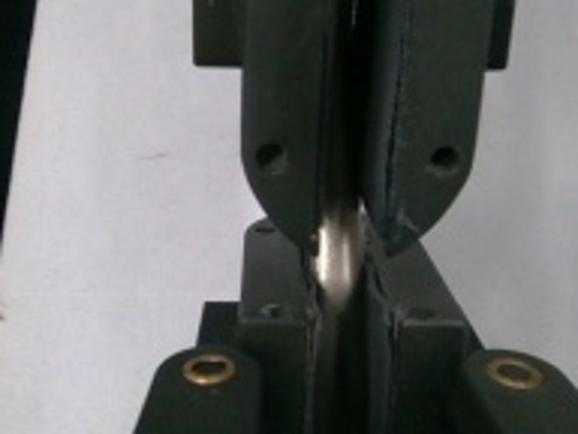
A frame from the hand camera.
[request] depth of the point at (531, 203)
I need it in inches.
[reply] Depth: 5.3 in.
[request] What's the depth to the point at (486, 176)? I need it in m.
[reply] The point at (486, 176) sits about 0.136 m away.
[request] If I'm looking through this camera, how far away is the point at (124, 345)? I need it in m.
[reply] Maybe 0.125 m.
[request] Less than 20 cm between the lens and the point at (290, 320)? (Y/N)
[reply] Y.
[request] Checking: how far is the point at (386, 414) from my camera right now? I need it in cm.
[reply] Estimated at 7.2 cm.
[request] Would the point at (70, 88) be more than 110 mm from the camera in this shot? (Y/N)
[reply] Y.
